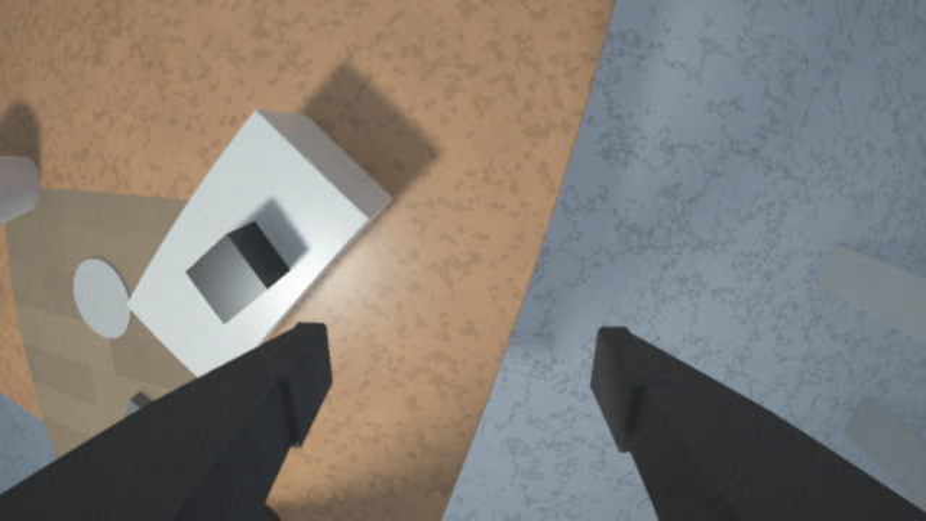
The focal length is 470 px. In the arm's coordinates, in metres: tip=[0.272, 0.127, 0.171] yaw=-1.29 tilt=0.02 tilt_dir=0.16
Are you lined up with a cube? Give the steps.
Cube: pixel (238, 271)
Where the gripper would land: (463, 204)
Error right in the image: about -0.122 m
Error up in the image: about -0.018 m
Image right, in the arm's axes = (cos(yaw), sin(yaw)) = (cos(-1.29), sin(-1.29)) = (0.277, -0.961)
Image up, in the arm's axes = (-sin(yaw), cos(yaw)) = (0.961, 0.277)
Move = error right * image right + error up * image up = -0.122 * (0.277, -0.961) + (-0.018) * (0.961, 0.277) = (-0.051, 0.112) m
New position = tip + move = (0.272, 0.127) + (-0.051, 0.112) = (0.221, 0.239) m
Distance to move = sqrt((-0.051)^2 + 0.112^2) = 0.123 m
Lined up (within 0.02 m)? 0.123 >= 0.02, so no
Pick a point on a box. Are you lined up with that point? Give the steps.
Box: pixel (290, 210)
Where the gripper would land: (463, 204)
Error right in the image: about -0.103 m
Error up in the image: about 0.009 m
Image right, in the arm's axes = (cos(yaw), sin(yaw)) = (cos(-1.29), sin(-1.29)) = (0.277, -0.961)
Image up, in the arm's axes = (-sin(yaw), cos(yaw)) = (0.961, 0.277)
Move = error right * image right + error up * image up = -0.103 * (0.277, -0.961) + 0.009 * (0.961, 0.277) = (-0.020, 0.101) m
New position = tip + move = (0.272, 0.127) + (-0.020, 0.101) = (0.252, 0.228) m
Distance to move = sqrt((-0.020)^2 + 0.101^2) = 0.103 m
Lined up (within 0.02 m)? 0.103 >= 0.02, so no
